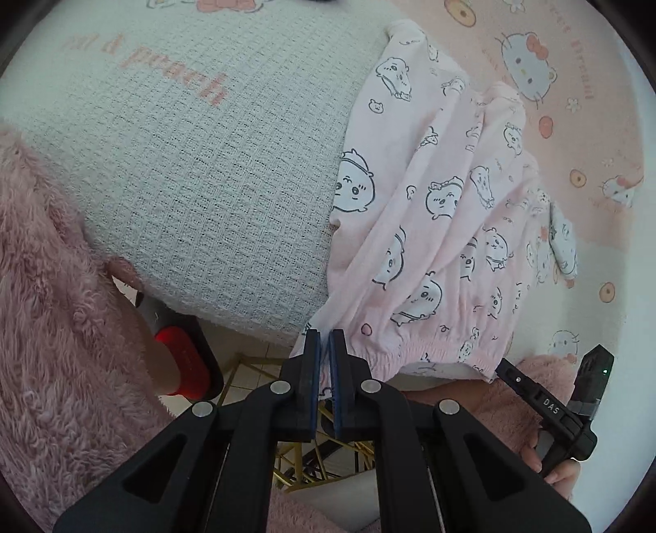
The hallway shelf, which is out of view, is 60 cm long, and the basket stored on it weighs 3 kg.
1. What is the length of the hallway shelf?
The hallway shelf is 60 cm long.
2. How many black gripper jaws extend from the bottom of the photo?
Two jaws.
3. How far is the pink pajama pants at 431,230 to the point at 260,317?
11.5 cm
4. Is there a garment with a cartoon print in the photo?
Yes, there is.
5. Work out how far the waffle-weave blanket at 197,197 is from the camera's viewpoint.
11.0 cm
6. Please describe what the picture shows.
A black gripper points toward a pink garment with a white cartoon print lying on a pale textured fabric, with a person in fuzzy pink clothing nearby.
